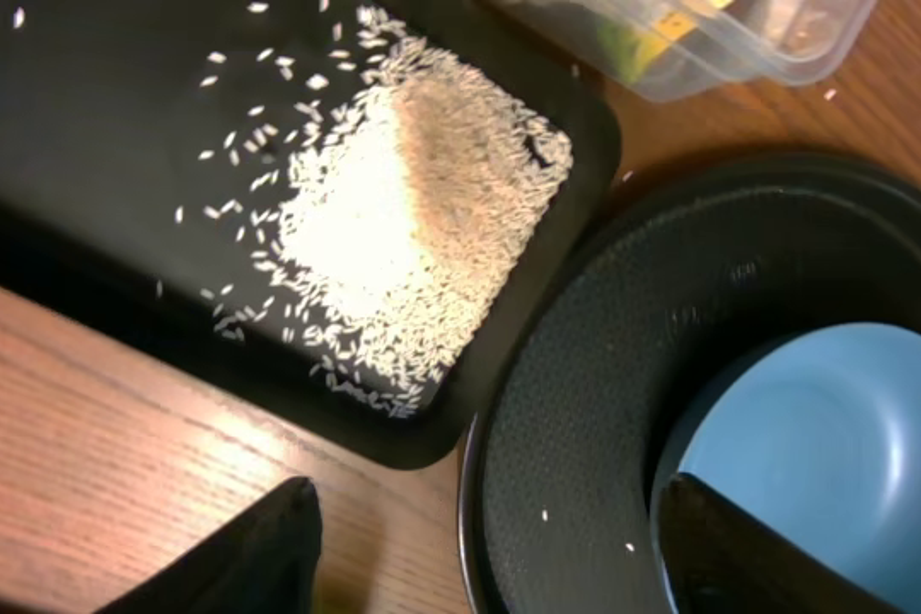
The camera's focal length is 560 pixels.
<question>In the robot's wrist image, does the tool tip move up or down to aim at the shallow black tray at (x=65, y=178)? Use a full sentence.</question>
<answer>The gripper, to aim squarely at the shallow black tray at (x=65, y=178), must move in the image up.</answer>
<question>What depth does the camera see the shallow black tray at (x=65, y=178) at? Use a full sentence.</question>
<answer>The shallow black tray at (x=65, y=178) sits 9.3 inches from the camera.</answer>
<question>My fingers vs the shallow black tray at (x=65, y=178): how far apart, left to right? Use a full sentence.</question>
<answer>Centering the tool tip on the shallow black tray at (x=65, y=178) calls for a sideways translation of 7.2 inches to the left.</answer>
